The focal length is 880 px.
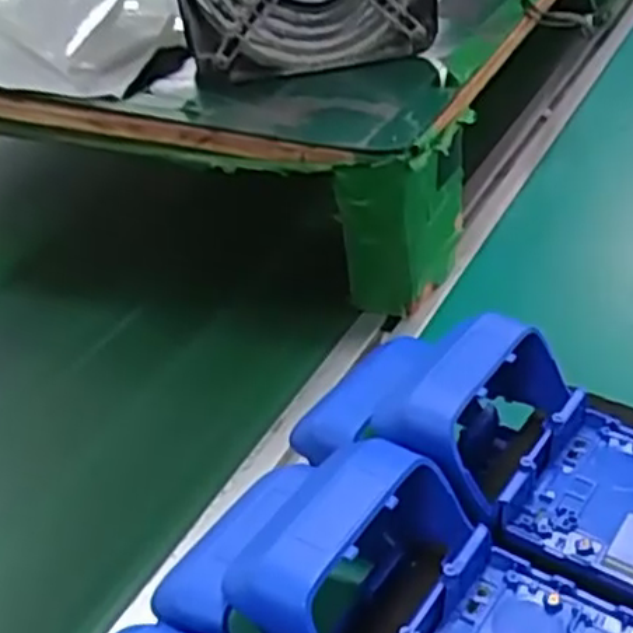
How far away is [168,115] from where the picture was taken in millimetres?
530

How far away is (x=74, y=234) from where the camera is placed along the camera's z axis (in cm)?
67.5

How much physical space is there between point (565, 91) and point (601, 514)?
1.761ft

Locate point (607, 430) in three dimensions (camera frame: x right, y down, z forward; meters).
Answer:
(0.128, 0.050, 0.374)

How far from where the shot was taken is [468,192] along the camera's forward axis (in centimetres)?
66.5

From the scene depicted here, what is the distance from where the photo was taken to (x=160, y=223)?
654 millimetres

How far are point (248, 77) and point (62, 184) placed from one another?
191 millimetres

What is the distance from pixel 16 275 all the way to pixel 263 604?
472 millimetres

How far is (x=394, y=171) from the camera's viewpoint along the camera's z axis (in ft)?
1.541

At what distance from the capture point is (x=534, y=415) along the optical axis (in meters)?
0.400

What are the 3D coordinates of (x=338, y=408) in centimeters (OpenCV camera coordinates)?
(1.1, 4.1, 38.4)

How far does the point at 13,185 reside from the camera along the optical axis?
2.336 feet

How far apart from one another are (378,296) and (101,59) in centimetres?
22.7

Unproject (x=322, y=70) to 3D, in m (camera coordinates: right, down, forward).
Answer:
(0.007, -0.149, 0.562)

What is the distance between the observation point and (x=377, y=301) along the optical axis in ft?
1.720

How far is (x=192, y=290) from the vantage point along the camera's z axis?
2.175 ft

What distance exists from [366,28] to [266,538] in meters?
0.356
